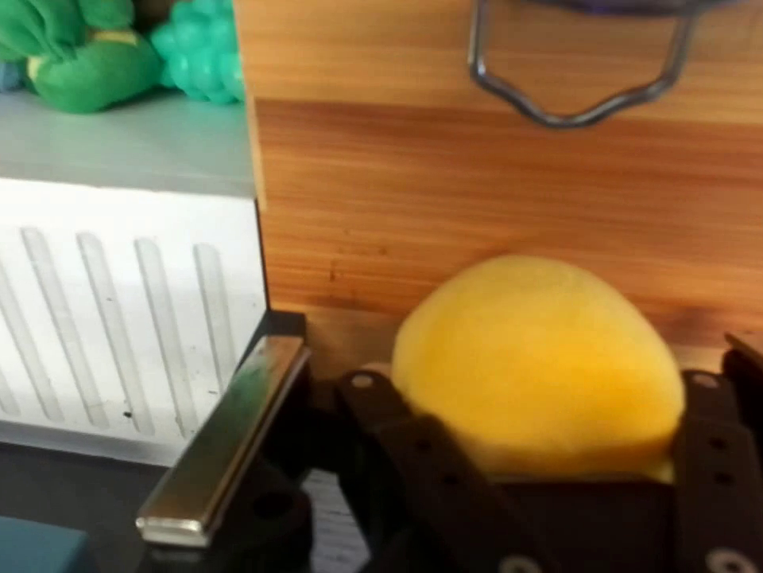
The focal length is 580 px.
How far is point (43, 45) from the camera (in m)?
0.199
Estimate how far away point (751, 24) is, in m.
0.111
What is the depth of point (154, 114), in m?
0.214
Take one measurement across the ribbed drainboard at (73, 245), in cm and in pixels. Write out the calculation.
Real size: about 12.5 cm
Opposite edges: (66, 450), (78, 116)
Size in the image = sqrt((78 - 66)^2 + (450 - 116)^2) = 334 px
